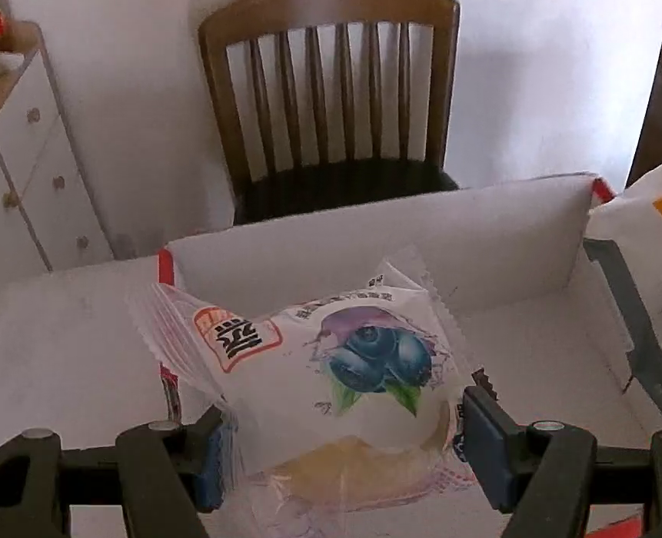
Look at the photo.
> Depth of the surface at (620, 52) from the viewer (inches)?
approximately 43.1 inches
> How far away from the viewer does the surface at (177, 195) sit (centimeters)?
approximately 117.2 centimeters
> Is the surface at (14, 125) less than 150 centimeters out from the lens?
yes
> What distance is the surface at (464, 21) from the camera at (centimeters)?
approximately 101.1 centimeters
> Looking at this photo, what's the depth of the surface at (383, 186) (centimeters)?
approximately 107.0 centimeters
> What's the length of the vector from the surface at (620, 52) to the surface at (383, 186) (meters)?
approximately 0.631 meters
